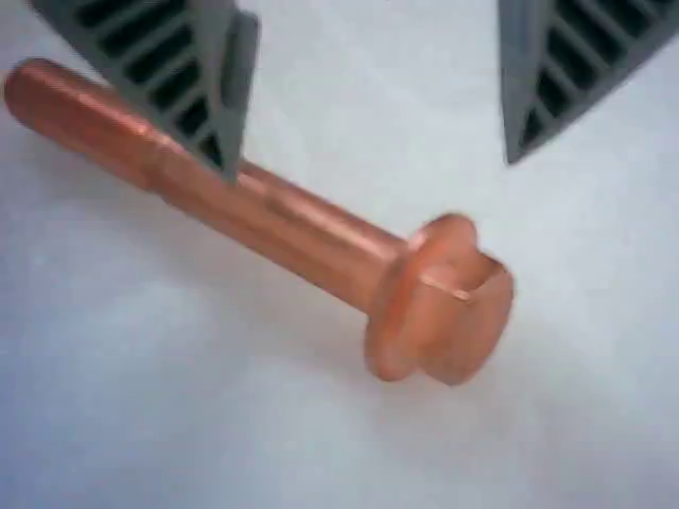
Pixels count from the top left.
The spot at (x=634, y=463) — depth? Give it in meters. 0.178 meters.
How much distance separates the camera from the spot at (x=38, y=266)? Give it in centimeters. Looks like 17.6 centimeters.
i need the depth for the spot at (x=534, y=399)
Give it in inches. Its depth is about 6.8 inches.
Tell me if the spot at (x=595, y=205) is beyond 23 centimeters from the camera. No
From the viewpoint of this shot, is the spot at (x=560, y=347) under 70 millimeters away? No
